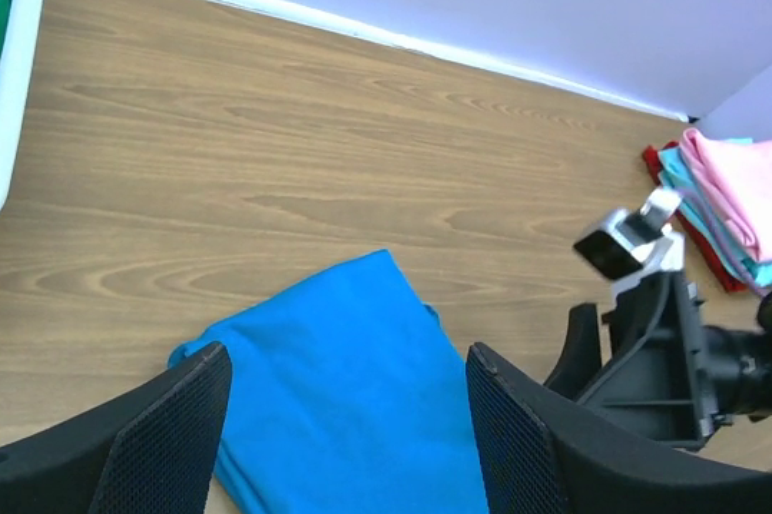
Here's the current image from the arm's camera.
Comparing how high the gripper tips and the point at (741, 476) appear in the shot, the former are higher.
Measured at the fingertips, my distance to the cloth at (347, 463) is 223 mm.
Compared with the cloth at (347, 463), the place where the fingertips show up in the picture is higher.
